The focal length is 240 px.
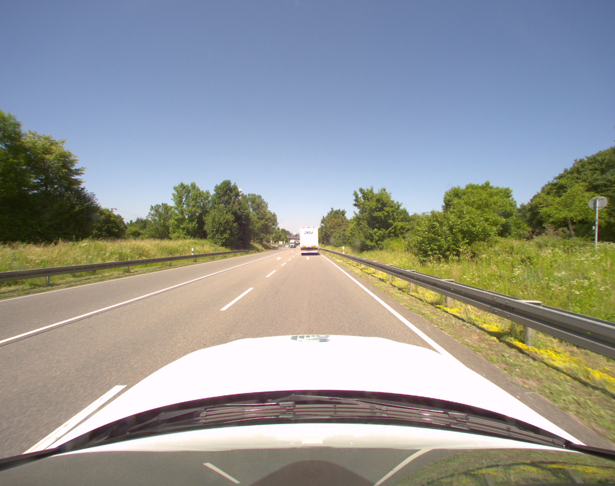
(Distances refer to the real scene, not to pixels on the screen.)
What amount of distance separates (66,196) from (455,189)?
1859 inches

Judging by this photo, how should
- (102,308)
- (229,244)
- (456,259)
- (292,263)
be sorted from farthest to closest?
(229,244), (292,263), (456,259), (102,308)

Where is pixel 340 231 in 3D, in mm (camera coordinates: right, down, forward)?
(7391, -2503, 53682)

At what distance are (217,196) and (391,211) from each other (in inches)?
1366

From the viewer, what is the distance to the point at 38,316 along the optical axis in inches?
209

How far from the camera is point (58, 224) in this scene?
75.5 ft

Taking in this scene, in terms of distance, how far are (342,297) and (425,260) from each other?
8.23 meters

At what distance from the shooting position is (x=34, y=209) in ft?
67.9

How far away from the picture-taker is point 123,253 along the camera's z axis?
55.6 ft

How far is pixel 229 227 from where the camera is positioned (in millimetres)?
41303

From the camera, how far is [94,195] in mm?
26029

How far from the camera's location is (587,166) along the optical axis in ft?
135

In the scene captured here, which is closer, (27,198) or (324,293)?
(324,293)

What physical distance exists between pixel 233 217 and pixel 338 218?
4096 cm

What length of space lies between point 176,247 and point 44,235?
10.6 meters

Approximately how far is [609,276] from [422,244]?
6408 millimetres

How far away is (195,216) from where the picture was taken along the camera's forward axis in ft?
167

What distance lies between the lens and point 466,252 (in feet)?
34.4

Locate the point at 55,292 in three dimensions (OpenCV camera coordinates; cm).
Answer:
(-880, 170, 833)

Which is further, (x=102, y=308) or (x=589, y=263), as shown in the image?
(x=589, y=263)

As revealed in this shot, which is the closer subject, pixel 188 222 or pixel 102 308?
pixel 102 308

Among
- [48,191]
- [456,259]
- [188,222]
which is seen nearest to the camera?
[456,259]

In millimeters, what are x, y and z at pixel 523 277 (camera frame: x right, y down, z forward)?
(6142, 979, 6791)
